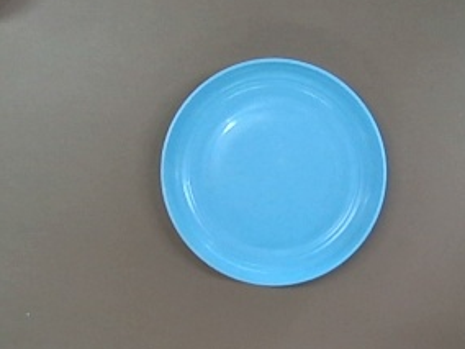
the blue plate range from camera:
57.3 centimetres
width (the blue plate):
19.9 centimetres
